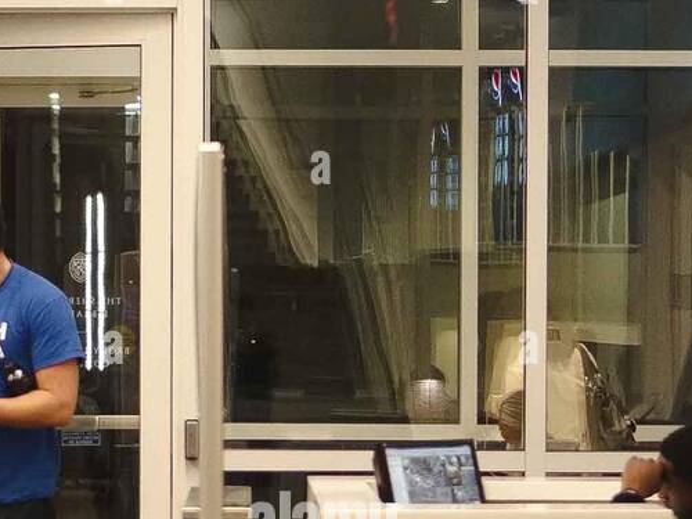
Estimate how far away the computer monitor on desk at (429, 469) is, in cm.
540.2
